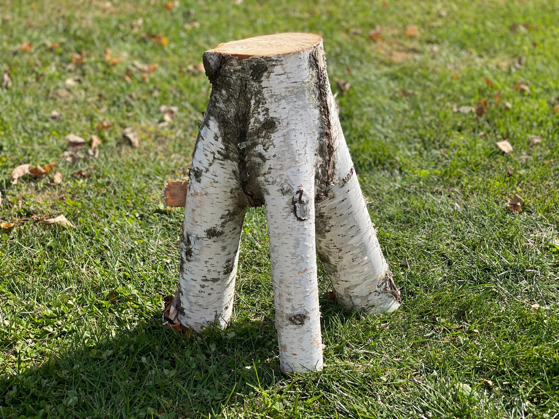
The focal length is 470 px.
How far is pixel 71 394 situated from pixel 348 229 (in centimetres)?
141

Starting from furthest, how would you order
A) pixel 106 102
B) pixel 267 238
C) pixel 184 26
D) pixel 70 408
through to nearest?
pixel 184 26 → pixel 106 102 → pixel 267 238 → pixel 70 408

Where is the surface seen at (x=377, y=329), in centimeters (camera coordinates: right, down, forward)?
(49, 60, 237)

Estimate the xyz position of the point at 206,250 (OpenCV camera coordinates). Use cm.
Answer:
(-33, 19, 217)

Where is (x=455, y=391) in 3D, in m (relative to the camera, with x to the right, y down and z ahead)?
(0.75, 0.78, 2.01)

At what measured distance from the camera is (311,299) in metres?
2.03

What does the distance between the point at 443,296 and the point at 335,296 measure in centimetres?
57

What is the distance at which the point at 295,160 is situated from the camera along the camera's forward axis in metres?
1.92

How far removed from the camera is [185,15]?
6.22 metres

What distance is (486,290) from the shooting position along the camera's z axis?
2521mm

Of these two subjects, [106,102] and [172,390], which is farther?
[106,102]

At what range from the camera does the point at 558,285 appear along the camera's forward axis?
2.51 meters

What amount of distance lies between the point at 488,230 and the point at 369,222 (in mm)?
1035

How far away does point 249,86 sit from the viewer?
1.89 metres

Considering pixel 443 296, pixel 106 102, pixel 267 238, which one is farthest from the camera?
pixel 106 102

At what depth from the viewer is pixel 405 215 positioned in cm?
316

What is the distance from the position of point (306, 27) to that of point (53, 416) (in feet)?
17.1

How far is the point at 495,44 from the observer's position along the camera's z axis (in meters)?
5.40

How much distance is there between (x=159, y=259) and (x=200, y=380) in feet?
3.02

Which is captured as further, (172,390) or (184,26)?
(184,26)

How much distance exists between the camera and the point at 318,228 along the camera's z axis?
7.32ft

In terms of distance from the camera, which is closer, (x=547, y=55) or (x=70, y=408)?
(x=70, y=408)

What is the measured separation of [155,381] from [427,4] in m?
6.26
